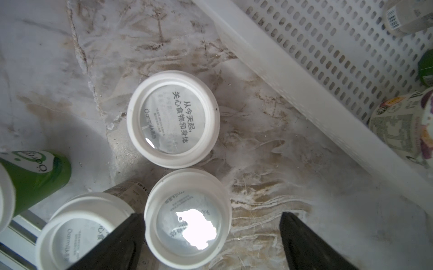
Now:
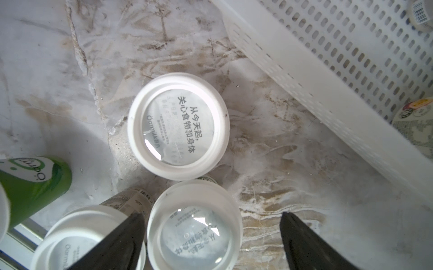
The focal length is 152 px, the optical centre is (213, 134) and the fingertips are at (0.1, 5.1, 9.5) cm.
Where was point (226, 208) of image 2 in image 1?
[217, 194]
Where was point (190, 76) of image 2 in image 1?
[184, 74]
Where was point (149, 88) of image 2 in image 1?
[146, 84]
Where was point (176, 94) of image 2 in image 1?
[171, 89]
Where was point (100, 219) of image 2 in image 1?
[101, 204]
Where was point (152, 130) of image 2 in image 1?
[149, 123]
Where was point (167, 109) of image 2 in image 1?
[163, 103]
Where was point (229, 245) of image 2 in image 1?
[219, 228]
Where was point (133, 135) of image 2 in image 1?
[131, 126]
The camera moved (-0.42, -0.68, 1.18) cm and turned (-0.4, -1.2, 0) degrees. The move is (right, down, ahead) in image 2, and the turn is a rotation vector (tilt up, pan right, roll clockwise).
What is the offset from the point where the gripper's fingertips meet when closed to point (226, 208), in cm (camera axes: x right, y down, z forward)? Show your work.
Match in image 1: (217, 194)
Lens distortion: small
With the camera's turn undone = (217, 194) rotated by (0.4, 1.2, 0) degrees = (220, 193)
Disparity in y = 193 - 208 = -15 px
Pixels from centre = 193 - 134 = 59 px
Depth = (focal length * move down - pixels from centre * move ahead) / disparity = (152 * (-0.68) - 59 * 1.18) / (-15) = (-103.36 - 69.62) / (-15) = -172.98 / (-15) = 11.5 cm
Right of the camera ≈ 1.0 cm
Down from the camera ≈ 5.2 cm
Offset = (right, down, depth) - fingertips = (1.0, 5.2, 11.5) - (0.1, 5.1, 9.5) = (0.9, 0.1, 2.0) cm
Between the fingers? no
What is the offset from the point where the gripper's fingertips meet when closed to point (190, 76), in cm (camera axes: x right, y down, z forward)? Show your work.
Match in image 1: (184, 74)
Lens distortion: small
With the camera's turn undone = (184, 74) rotated by (0.4, 1.2, 0) degrees = (187, 73)
Disparity in x = 187 - 190 = -3 px, too small to triangulate
Estimated depth ≈ 10.1 cm
Right of the camera ≈ -1.5 cm
Down from the camera ≈ -3.6 cm
Offset = (right, down, depth) - fingertips = (-1.5, -3.6, 10.1) - (0.1, 5.1, 9.5) = (-1.6, -8.7, 0.6) cm
Between the fingers? no
